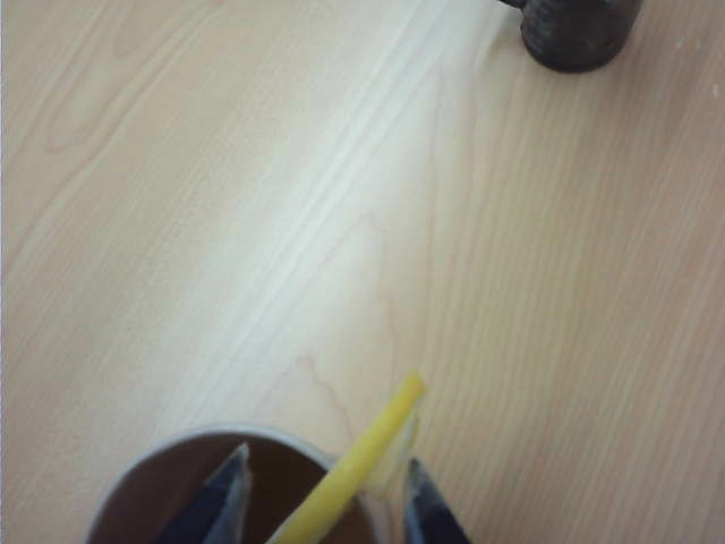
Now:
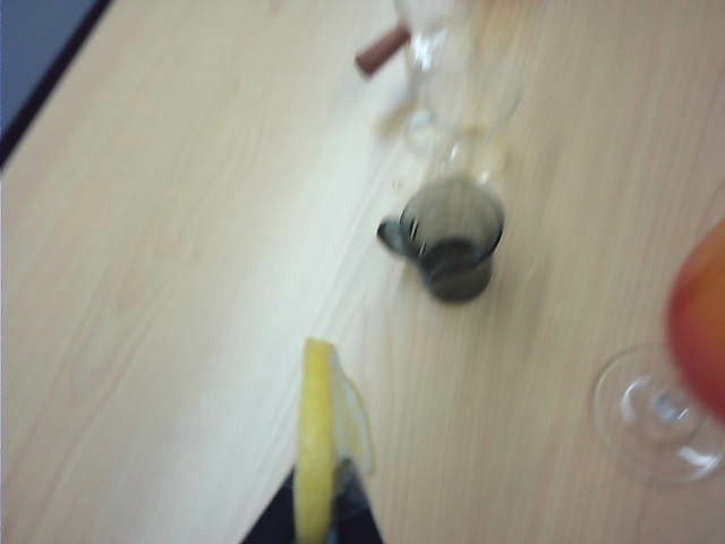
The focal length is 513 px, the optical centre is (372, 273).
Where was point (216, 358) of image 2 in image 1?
[236, 121]
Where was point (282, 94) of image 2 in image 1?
out of view
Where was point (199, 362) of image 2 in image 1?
[214, 124]
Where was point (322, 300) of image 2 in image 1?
[383, 60]
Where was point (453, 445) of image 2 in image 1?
[550, 247]
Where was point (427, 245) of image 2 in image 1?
out of view
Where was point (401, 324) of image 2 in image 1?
[491, 95]
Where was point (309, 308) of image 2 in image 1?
[365, 69]
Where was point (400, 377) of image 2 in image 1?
[483, 160]
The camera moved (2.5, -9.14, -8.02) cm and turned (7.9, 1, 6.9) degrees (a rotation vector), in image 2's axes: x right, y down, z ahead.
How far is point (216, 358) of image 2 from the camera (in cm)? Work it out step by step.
Same point in image 1: (236, 121)
Lens distortion: small
Without the rotation = (236, 121) rotated by (-7.9, -1, -6.9) degrees = (218, 212)
Disparity in y = 212 - 358 = -146 px
Pixels from centre = 212 - 273 = -61 px
Depth = (focal length · move down - pixels from centre · move ahead) / disparity = (513 · (-9.14) - (-61) · (-8.02)) / (-146) = (-4688.82 - 489.22) / (-146) = -5178.04 / (-146) = 35.5 cm
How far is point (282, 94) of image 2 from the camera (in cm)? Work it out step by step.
Same point in image 1: out of view, so can't triangulate
Depth ≈ 44.5 cm
